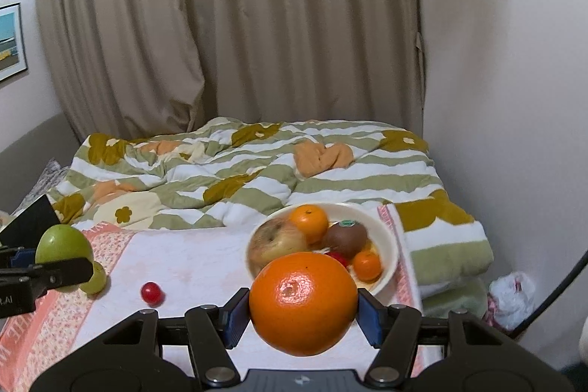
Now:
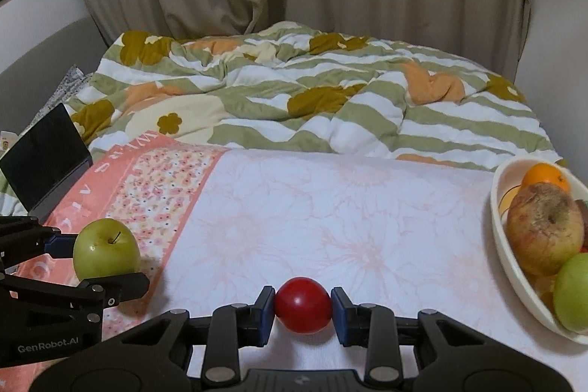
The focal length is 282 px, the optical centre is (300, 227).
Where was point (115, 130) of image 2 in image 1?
[86, 219]
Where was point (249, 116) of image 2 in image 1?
[178, 206]
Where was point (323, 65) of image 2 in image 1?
[237, 157]
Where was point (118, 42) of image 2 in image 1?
[86, 143]
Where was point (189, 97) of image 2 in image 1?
[137, 194]
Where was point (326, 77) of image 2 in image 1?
[237, 167]
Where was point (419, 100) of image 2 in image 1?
[308, 173]
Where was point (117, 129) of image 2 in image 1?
[87, 218]
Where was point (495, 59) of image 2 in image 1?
[404, 116]
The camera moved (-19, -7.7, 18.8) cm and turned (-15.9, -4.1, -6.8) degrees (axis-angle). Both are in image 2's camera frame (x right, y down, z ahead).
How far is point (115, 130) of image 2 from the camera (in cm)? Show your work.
Match in image 1: (86, 219)
Lens distortion: too large to triangulate
Depth ≈ 63.1 cm
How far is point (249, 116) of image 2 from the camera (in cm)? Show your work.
Match in image 1: (178, 206)
Lens distortion: too large to triangulate
Depth ≈ 62.2 cm
